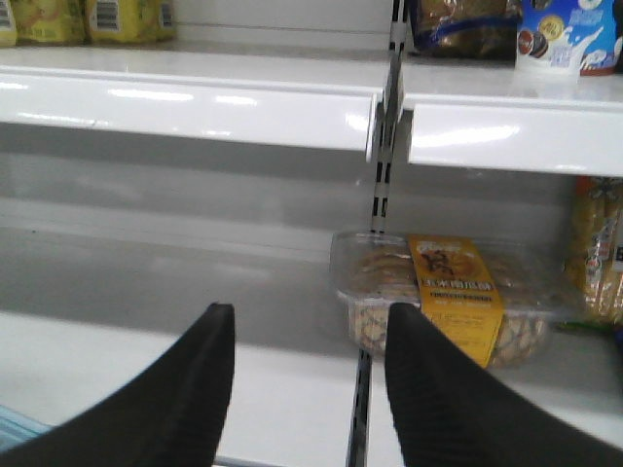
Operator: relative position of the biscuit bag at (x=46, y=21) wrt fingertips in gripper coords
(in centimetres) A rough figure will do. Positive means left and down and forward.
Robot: [+23, -8, +37]
